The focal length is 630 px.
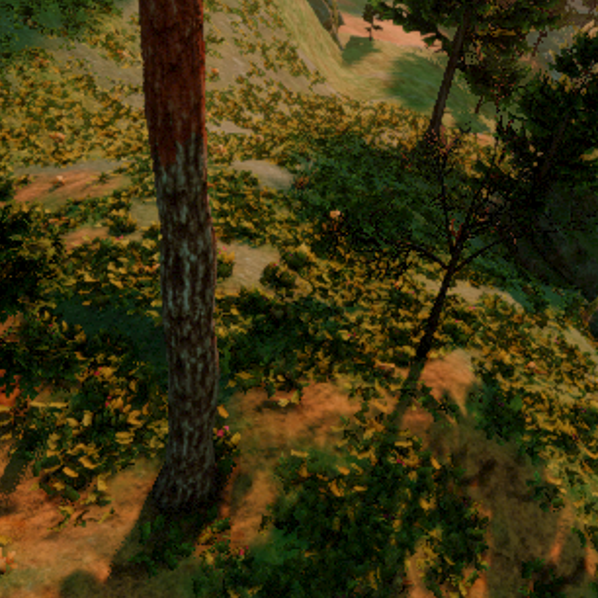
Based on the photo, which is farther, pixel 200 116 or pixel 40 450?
pixel 40 450

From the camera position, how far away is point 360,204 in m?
18.5

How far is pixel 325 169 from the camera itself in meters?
21.0

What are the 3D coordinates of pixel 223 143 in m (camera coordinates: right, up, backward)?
(-2.30, 5.05, -20.59)

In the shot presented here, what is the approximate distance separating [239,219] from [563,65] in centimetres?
1228

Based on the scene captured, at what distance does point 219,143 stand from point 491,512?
14.7 m

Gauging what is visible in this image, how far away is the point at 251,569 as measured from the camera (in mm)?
9054

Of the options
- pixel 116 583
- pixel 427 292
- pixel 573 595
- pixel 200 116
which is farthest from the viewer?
pixel 427 292

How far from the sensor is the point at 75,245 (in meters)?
14.1

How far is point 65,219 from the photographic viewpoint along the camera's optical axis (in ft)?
51.3

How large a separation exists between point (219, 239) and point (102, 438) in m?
5.60

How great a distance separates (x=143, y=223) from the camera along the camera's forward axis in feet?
49.1

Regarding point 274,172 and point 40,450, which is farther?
point 274,172

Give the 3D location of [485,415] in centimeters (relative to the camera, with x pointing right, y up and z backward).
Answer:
(360, -221, -1162)

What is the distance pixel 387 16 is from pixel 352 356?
19.9 metres

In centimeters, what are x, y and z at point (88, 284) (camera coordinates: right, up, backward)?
(-399, 31, -1291)

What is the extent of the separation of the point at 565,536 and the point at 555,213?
49.3 ft

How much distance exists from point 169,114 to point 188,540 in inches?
252

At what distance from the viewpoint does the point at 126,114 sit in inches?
914

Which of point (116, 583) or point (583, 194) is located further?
point (583, 194)

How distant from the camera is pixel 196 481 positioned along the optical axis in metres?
9.07

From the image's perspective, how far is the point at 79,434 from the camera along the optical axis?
422 inches

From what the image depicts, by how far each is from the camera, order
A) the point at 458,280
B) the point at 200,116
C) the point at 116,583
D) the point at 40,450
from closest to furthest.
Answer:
the point at 200,116 < the point at 116,583 < the point at 40,450 < the point at 458,280
